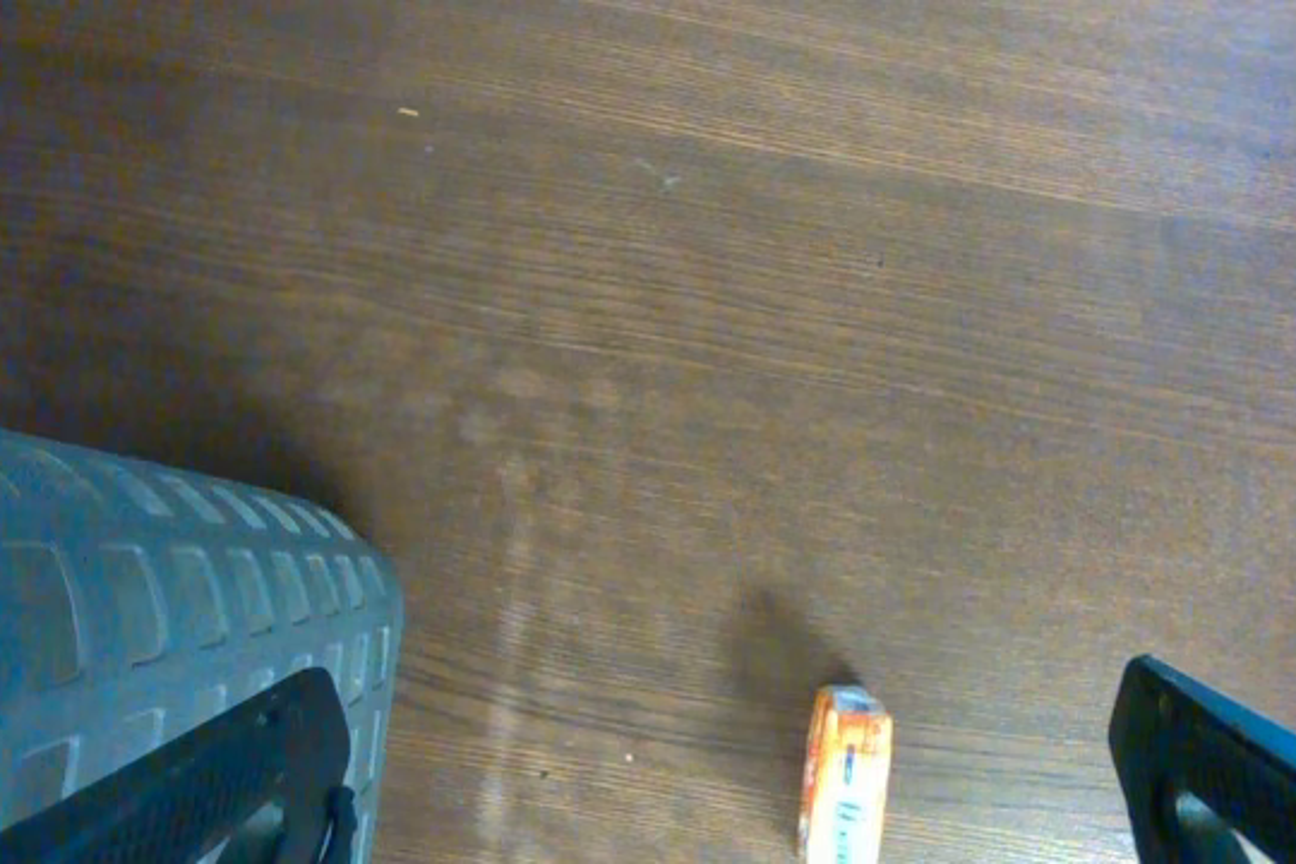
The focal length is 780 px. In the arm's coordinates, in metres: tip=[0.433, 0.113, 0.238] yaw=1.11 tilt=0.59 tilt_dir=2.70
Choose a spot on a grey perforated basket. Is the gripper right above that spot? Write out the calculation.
Grey perforated basket: at (169, 584)
Going straight down, the gripper lands at: (735, 589)
Gap right in the image ≈ -0.120 m
Gap up in the image ≈ 0.010 m
Image right, in the arm's axes = (cos(yaw), sin(yaw)) = (cos(1.11), sin(1.11)) = (0.445, 0.896)
Image up, in the arm's axes = (-sin(yaw), cos(yaw)) = (-0.896, 0.445)
Move = gap right * image right + gap up * image up = -0.120 * (0.445, 0.896) + 0.010 * (-0.896, 0.445) = (-0.062, -0.103) m
Target = tip + move = (0.433, 0.113) + (-0.062, -0.103) = (0.371, 0.010) m
Length of the move = sqrt((-0.062)^2 + (-0.103)^2) = 0.120 m
Lined up (within 0.02 m)? 0.120 >= 0.02, so no
